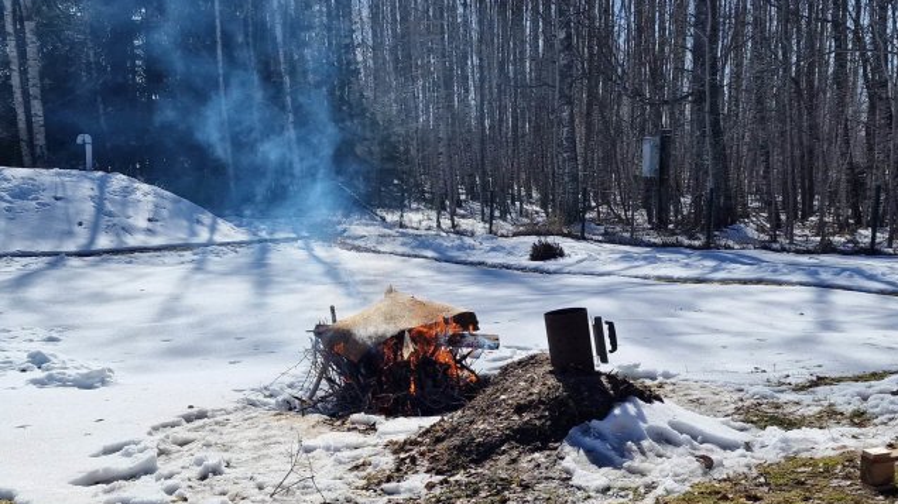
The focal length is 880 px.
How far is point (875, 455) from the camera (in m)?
4.81
